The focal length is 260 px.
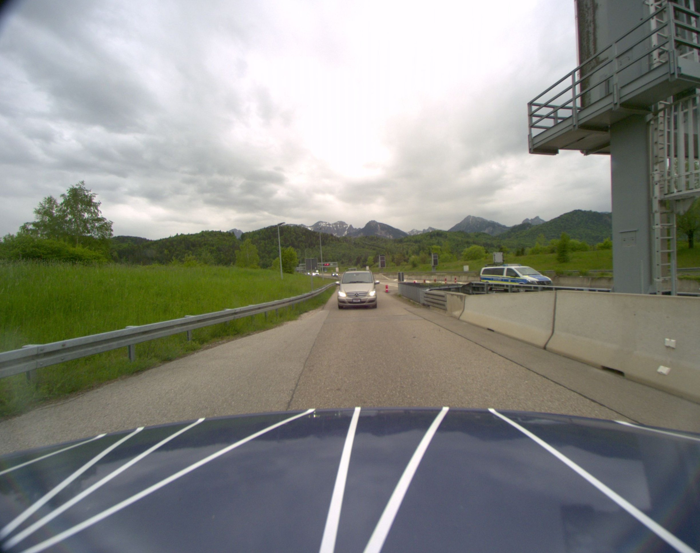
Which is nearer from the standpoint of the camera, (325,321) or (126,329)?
(126,329)

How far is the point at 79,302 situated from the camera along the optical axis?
7152 mm

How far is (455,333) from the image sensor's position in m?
7.15

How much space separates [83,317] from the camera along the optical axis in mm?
6764

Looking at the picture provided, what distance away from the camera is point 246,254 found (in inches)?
2365

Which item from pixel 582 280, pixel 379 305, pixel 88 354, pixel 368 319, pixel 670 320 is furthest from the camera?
pixel 582 280

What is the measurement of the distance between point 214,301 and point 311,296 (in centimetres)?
540

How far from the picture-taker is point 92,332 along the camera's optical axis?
20.6 ft

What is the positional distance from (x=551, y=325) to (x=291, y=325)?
768 centimetres

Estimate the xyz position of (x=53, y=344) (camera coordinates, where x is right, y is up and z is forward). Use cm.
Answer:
(-575, -132, 527)

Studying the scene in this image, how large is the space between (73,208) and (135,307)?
3339 centimetres

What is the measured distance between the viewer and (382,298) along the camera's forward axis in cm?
1826

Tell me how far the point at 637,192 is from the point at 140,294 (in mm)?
14724

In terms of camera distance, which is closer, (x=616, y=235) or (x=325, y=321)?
(x=616, y=235)

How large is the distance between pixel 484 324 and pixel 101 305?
10864 millimetres

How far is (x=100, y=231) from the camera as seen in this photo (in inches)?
1252

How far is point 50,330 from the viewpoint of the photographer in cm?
600

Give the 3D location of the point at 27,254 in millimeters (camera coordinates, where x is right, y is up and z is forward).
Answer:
(-17418, 1190, 14748)

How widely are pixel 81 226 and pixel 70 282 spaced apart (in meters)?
29.9

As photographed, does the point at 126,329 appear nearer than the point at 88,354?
No

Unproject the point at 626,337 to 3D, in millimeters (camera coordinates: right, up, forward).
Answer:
(3927, -859, 3549)

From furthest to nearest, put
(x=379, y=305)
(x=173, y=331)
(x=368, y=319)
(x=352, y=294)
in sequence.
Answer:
(x=379, y=305)
(x=352, y=294)
(x=368, y=319)
(x=173, y=331)

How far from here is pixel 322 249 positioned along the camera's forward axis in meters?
50.6
